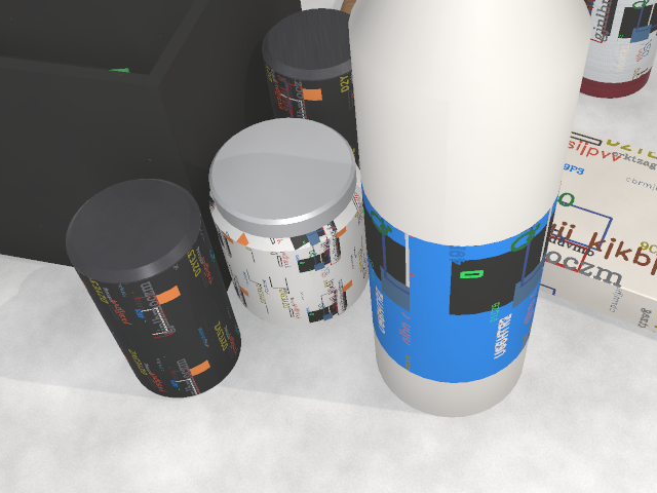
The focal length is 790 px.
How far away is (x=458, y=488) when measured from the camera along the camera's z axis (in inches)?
16.43

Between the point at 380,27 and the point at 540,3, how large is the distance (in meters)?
0.053

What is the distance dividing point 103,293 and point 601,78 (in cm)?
39.3

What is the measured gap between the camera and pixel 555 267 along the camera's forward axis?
465 millimetres

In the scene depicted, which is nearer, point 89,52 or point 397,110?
point 397,110

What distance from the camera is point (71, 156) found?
0.439 metres

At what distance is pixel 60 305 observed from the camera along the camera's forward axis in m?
0.516

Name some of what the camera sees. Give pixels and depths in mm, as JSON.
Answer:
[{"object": "can", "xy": [156, 285], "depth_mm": 379}, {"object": "box", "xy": [645, 237], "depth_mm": 469}, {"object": "jar", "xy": [291, 221], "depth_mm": 412}]

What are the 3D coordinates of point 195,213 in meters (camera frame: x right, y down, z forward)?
(-0.065, -0.016, 0.393)

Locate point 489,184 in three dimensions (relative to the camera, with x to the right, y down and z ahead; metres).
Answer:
(0.060, -0.023, 0.293)

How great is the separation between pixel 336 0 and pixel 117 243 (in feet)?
1.295

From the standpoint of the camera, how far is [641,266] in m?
0.457

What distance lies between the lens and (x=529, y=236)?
0.329 metres

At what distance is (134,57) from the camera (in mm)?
641

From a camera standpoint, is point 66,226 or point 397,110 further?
point 66,226

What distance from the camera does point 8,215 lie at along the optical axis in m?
0.505

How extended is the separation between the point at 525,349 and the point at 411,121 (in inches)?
7.79
